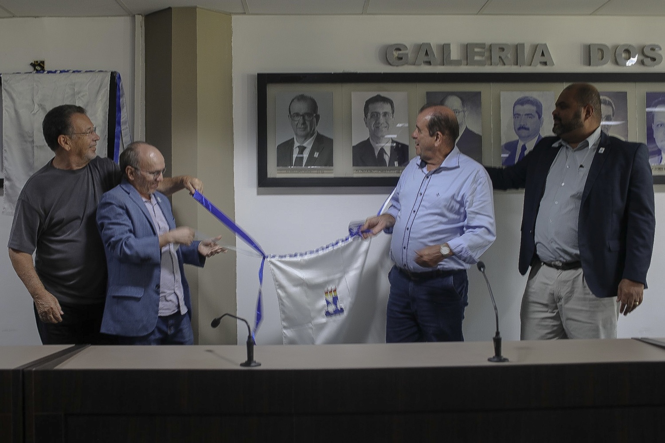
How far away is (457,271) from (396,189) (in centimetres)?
62

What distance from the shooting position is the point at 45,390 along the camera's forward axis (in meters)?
1.31

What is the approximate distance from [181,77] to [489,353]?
237cm

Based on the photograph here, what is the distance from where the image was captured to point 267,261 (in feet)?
9.00

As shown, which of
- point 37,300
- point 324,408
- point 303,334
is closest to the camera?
point 324,408

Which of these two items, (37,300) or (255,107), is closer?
(37,300)

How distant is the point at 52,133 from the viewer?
231cm

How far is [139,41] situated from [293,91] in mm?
1031

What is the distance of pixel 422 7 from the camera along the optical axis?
2.93 metres

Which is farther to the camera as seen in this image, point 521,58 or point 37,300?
point 521,58

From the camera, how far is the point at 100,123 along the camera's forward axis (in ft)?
9.70

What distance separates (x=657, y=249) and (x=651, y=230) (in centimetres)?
102

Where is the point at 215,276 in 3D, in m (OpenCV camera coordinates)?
(-0.73, 0.34, 2.95)

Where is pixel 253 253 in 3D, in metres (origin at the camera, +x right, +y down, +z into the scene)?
(-0.47, 0.19, 2.77)

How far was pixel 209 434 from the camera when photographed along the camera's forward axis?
4.27 ft

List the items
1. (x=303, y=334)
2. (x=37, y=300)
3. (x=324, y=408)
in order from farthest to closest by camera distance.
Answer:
(x=303, y=334), (x=37, y=300), (x=324, y=408)

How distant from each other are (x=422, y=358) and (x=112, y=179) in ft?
5.99

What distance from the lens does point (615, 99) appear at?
3008mm

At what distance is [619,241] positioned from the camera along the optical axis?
227 cm

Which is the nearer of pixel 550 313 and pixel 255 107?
pixel 550 313

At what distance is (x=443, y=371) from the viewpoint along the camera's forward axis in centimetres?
133

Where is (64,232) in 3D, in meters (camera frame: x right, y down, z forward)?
(-1.29, 0.05, 2.27)

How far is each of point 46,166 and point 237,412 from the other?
1.74 meters
